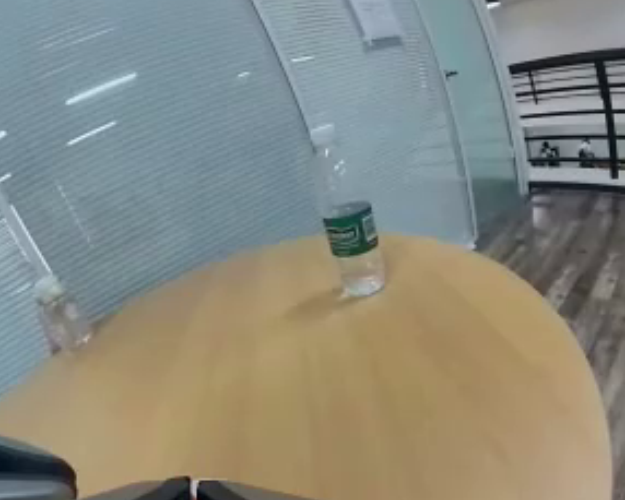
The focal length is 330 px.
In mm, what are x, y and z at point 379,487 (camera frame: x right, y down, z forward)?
(60, 166, 209)

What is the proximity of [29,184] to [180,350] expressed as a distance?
711 mm

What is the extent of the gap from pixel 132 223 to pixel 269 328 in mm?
679

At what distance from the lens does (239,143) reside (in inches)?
44.47

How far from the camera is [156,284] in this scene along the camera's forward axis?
3.144 ft

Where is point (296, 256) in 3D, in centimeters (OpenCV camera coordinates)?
(-3.4, 1.3, 71.6)

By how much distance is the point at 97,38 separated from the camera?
0.804 m

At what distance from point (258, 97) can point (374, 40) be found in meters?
0.761

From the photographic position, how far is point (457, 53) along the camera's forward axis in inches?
80.46

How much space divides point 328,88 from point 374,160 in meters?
0.374

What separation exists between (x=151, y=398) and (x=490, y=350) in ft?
1.317

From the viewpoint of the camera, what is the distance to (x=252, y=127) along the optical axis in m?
1.158

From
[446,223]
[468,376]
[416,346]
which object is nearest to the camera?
[468,376]

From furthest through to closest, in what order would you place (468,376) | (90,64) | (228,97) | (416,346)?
(228,97), (90,64), (416,346), (468,376)

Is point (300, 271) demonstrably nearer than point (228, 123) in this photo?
Yes

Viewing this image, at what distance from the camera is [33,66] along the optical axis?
0.691 meters

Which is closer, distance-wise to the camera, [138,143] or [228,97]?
[138,143]

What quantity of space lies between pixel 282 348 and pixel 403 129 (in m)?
1.538

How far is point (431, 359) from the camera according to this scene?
32.7cm

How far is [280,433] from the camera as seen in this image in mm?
279

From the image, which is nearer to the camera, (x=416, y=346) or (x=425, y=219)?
(x=416, y=346)

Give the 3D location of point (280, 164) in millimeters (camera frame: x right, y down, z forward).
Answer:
(-107, -315, 1242)

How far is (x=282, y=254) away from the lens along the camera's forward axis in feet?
2.473
